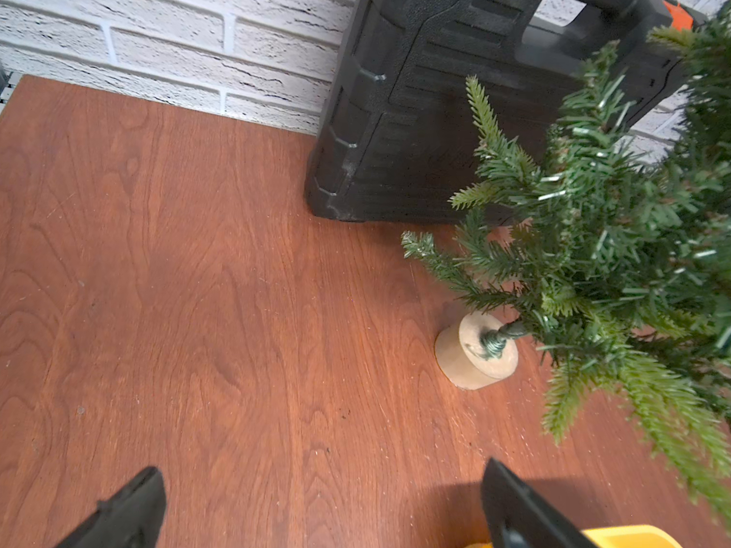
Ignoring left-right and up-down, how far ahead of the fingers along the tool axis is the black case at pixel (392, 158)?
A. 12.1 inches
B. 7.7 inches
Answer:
A
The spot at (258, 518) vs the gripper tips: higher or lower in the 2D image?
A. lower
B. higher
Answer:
A
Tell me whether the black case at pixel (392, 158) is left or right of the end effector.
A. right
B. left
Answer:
A
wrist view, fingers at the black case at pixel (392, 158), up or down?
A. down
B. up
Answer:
B
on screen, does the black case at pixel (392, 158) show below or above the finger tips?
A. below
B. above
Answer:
B
